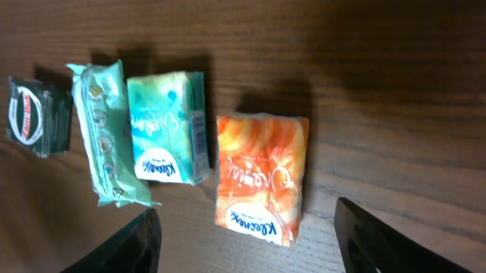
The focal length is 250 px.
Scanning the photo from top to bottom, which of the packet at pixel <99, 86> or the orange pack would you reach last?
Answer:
the orange pack
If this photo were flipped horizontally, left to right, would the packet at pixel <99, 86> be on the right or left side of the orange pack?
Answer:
right
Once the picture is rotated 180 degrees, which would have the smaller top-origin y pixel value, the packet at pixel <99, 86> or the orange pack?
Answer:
the orange pack
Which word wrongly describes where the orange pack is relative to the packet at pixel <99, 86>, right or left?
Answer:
left
